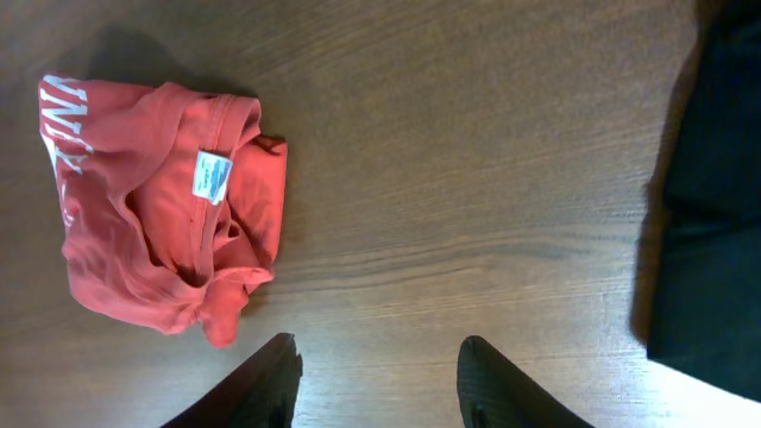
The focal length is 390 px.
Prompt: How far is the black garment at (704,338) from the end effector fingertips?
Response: 22.6 cm from the fingertips.

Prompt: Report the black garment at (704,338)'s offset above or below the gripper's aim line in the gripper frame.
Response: You'd move 8.4 cm down.

